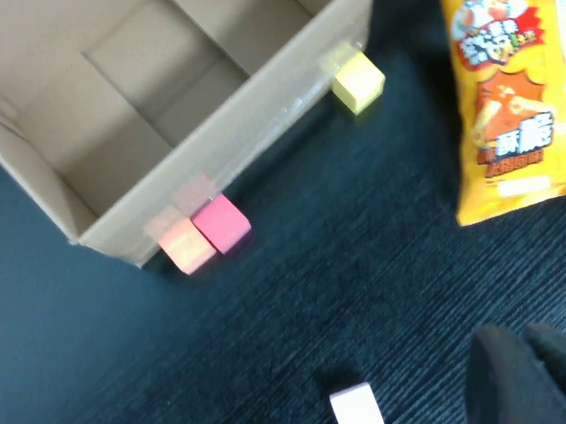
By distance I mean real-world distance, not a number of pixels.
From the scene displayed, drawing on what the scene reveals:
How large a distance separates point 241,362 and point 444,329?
18.6cm

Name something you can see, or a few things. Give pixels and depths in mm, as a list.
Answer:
- pale block (357,412): 483 mm

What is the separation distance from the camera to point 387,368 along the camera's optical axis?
515 millimetres

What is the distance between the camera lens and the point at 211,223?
53.3 cm

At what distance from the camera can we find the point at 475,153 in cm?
51.1

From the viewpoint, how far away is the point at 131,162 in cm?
57.7

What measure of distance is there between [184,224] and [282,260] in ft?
0.320

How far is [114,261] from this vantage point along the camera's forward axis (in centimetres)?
56.0

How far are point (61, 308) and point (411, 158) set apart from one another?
1.195 ft

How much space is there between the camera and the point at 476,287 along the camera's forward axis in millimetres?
525

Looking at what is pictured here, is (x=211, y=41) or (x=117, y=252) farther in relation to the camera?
(x=211, y=41)

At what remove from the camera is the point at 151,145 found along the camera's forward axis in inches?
22.81

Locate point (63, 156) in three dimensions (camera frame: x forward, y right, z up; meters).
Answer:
(0.582, -0.218, 0.055)

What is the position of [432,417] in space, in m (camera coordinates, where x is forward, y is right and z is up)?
(0.502, 0.130, -0.179)

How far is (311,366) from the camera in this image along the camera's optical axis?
521 mm

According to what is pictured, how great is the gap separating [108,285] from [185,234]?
0.096m
